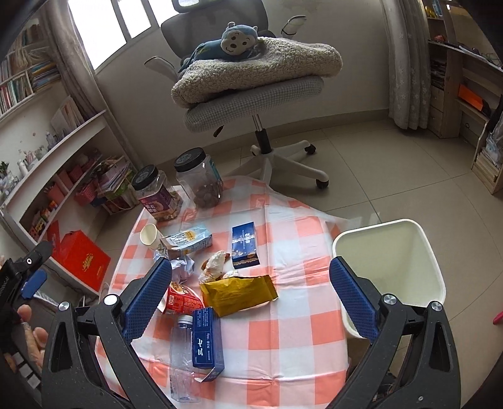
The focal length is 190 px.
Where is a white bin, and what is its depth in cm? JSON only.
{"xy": [390, 274], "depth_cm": 42.7}
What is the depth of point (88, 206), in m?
1.190
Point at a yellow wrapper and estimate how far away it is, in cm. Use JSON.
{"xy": [239, 294], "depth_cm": 31.6}
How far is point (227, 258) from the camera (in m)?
0.430
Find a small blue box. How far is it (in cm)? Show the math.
Position in the image: (245, 245)
Opposite edges: (231, 247), (256, 243)
Size in the image = sqrt((256 - 231)^2 + (247 - 243)^2) = 25 px
Physical size ≈ 5.7 cm
Distance from the camera = focal length * physical size / size in the image = 190 * 5.7 / 25 = 43.3 cm
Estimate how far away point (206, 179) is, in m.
0.517
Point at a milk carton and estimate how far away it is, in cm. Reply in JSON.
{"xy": [189, 241], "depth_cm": 43.8}
